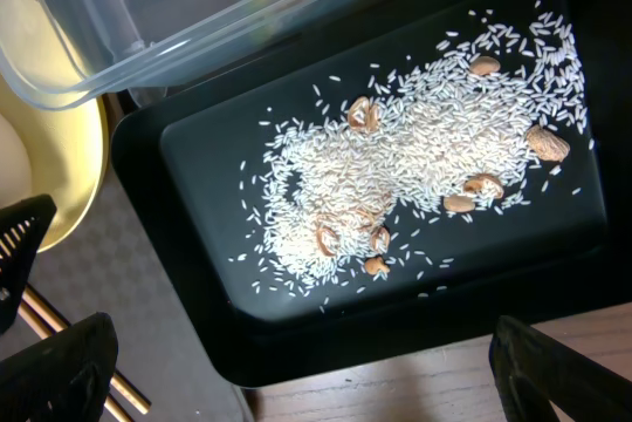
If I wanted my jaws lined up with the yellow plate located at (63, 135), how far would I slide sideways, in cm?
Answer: left: 16.0 centimeters
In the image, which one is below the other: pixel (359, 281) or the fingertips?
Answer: the fingertips
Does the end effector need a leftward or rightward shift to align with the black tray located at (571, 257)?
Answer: right
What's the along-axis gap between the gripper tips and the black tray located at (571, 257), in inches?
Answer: approximately 5.2 inches
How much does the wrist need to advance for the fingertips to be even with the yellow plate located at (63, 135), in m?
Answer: approximately 0.179 meters
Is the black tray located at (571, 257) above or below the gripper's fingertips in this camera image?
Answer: above
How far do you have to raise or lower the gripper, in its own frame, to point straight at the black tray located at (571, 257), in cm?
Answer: down: 5.5 centimeters
